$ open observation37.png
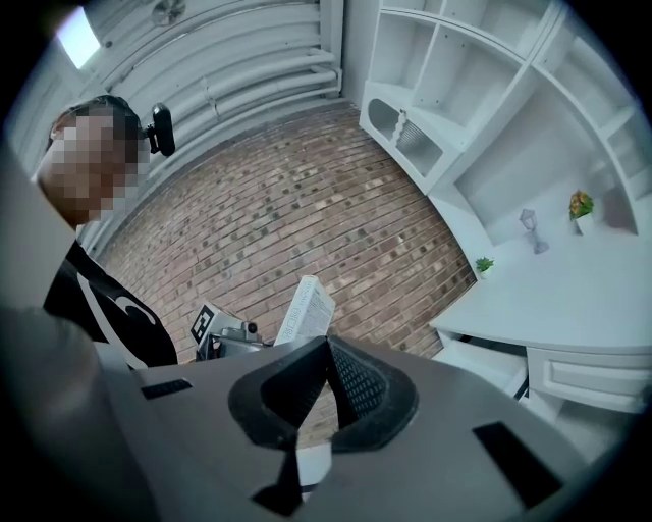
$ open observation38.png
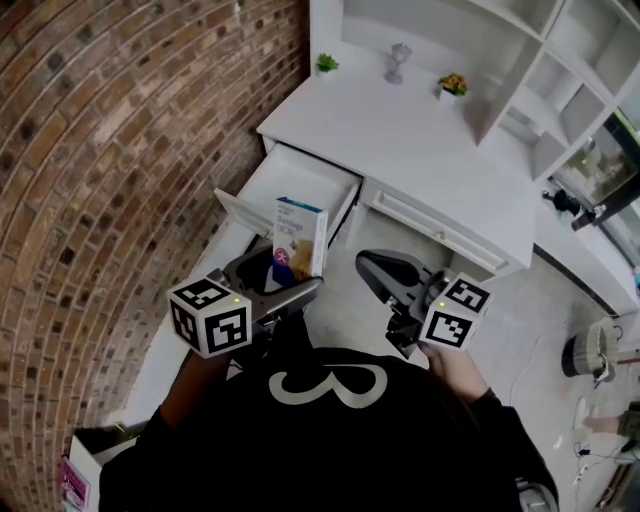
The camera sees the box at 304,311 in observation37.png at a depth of 15.9 cm.
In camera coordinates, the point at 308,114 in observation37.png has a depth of 103.9 cm.
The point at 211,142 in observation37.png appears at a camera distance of 95.6 cm.
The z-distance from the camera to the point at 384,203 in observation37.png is 80.3 cm.
